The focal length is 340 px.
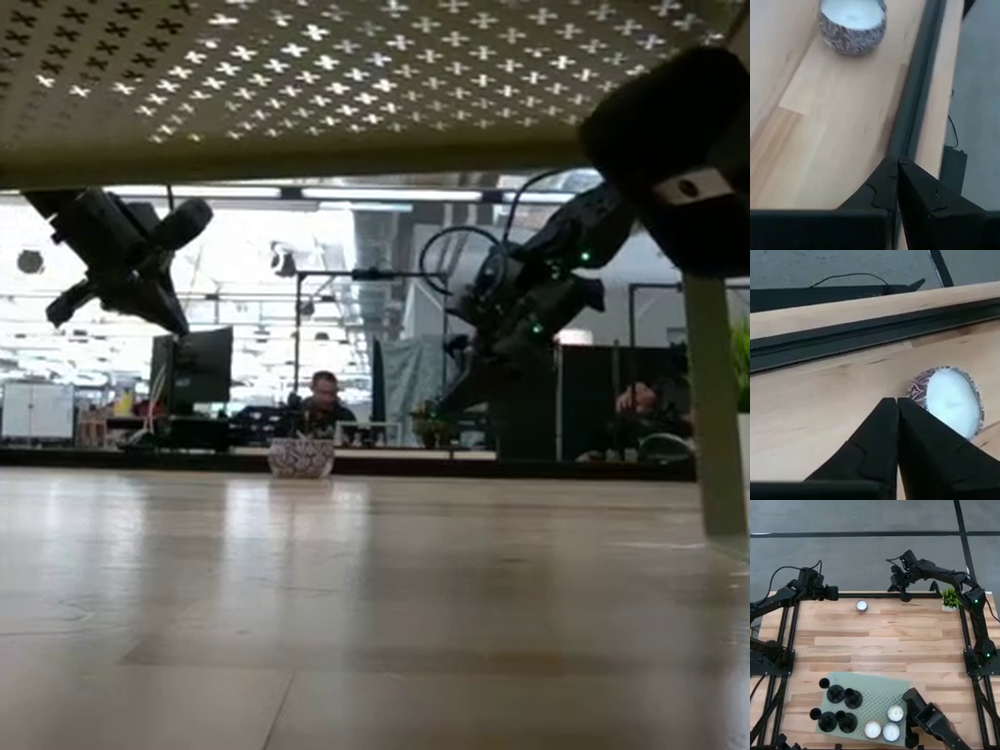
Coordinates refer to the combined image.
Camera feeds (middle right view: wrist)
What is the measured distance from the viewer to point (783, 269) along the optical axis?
4.078 feet

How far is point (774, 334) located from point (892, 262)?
1356 mm

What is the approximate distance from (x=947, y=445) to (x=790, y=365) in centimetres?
19.0

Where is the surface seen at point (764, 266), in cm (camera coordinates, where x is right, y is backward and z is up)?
(-40.8, -121.2, 40.0)

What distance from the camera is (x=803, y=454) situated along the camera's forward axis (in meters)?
0.233

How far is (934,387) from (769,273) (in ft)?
3.651

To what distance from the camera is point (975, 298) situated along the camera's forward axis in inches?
13.96

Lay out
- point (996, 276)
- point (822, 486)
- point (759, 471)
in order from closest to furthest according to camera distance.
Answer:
point (822, 486)
point (759, 471)
point (996, 276)

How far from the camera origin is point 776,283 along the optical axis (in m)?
1.211

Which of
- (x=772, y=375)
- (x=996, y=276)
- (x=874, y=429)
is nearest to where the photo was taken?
(x=874, y=429)

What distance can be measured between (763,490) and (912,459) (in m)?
0.054

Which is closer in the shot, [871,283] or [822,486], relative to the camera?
[822,486]

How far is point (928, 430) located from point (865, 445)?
0.056 ft

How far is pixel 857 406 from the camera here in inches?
10.34

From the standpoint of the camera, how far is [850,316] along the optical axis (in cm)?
27.7

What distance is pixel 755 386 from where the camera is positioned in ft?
0.758

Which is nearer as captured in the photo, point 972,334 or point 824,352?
point 824,352

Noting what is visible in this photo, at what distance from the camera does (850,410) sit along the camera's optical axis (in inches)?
10.18

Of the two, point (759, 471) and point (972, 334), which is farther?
point (972, 334)

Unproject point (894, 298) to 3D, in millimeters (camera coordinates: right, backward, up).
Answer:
(18, -311, 71)

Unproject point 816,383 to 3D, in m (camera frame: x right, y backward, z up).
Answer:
(-0.044, -0.253, -0.006)

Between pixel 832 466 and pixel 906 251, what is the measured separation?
1.618 metres

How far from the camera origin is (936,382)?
10.35 inches
